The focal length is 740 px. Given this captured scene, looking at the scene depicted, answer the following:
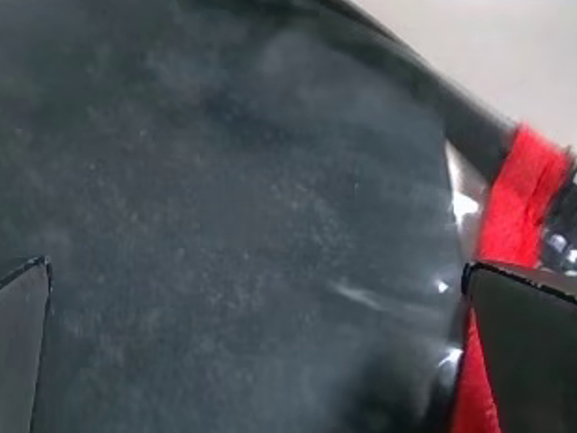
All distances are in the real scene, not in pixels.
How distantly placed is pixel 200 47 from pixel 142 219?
4.7cm

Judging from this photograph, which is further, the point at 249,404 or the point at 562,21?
the point at 562,21

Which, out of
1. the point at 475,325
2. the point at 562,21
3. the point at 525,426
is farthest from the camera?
the point at 562,21

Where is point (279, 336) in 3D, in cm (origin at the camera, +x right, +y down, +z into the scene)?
(-0.2, 1.8, 11.4)

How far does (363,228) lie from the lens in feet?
0.432

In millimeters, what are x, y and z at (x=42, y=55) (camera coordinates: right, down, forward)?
(-48, -32, 140)

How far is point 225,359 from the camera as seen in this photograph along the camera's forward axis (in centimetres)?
10.8

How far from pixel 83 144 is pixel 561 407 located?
8.7 cm

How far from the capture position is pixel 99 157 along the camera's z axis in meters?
0.128

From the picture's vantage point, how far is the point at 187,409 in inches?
4.00

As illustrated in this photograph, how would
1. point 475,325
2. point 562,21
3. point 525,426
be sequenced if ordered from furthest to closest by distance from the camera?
point 562,21, point 475,325, point 525,426

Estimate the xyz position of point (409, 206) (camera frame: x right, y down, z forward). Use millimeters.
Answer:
(21, -2, 136)

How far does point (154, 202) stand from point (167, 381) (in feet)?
0.112

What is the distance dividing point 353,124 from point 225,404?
6.6 cm

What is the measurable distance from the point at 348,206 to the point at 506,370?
46mm

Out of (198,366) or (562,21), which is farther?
(562,21)

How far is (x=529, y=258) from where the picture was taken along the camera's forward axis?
0.423 ft

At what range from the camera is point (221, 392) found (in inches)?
4.12

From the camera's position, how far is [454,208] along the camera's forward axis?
5.41 inches

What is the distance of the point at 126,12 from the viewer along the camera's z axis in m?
0.153

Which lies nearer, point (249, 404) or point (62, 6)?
point (249, 404)

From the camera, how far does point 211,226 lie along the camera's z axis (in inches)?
4.88
